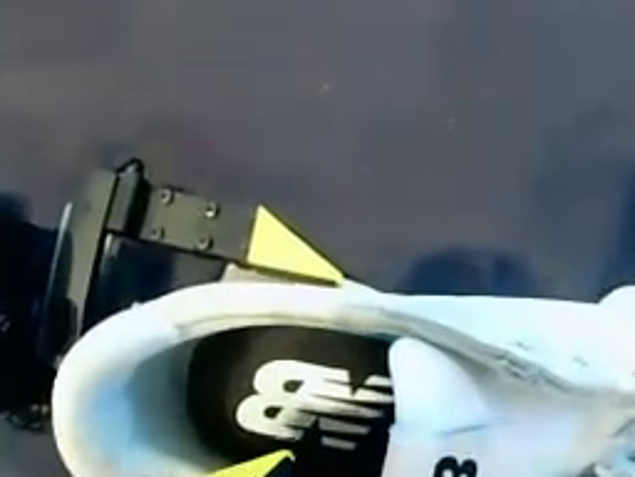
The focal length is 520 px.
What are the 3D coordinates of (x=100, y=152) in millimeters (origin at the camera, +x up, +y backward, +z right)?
(45, -260, -118)

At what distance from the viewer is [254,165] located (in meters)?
0.240

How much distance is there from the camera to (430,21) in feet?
0.771

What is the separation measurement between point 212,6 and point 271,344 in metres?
0.182

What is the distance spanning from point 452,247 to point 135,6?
0.225 metres

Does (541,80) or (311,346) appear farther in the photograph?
(541,80)

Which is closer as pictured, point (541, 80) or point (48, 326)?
point (48, 326)

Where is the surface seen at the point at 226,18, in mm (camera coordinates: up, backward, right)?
(113, -257, -54)

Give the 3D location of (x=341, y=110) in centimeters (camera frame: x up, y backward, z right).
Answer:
(5.8, -23.6, 0.9)

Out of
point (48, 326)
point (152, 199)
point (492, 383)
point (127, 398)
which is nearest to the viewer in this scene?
point (492, 383)

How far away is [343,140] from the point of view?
0.233 metres

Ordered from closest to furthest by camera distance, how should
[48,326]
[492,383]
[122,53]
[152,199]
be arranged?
[492,383]
[48,326]
[152,199]
[122,53]

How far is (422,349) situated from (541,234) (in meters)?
0.120

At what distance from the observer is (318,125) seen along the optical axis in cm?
23.7

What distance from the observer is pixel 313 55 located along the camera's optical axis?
0.243 metres

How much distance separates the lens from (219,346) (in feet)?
0.611

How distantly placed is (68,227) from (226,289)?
0.298 feet

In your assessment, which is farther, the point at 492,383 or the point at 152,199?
the point at 152,199

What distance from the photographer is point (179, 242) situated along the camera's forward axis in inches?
7.66

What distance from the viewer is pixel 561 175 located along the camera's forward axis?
21.2 cm

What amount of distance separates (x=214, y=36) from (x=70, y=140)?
96mm

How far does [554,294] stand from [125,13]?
276 mm

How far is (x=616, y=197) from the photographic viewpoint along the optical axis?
20.6 centimetres
